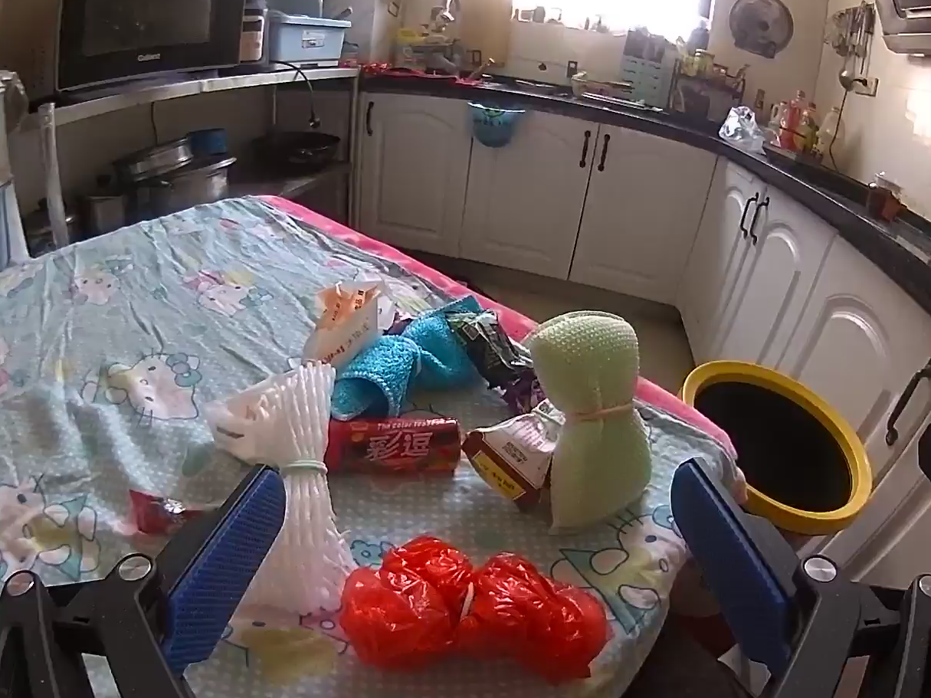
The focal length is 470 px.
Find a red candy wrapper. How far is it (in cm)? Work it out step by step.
Pixel: (389, 444)
Edges: (392, 419), (392, 472)
Size in pixels = 472 − 419 = 53 px
Actual size ≈ 3.4 cm
Distance = focal length × actual size ÷ size in pixels = 470 × 3.4 ÷ 53 = 30.2 cm
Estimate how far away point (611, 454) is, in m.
0.267
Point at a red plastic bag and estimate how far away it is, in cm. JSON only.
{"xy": [424, 606], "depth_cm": 17.3}
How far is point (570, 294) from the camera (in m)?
1.737
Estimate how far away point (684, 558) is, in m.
0.269
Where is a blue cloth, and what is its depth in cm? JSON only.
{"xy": [427, 354], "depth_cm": 35.4}
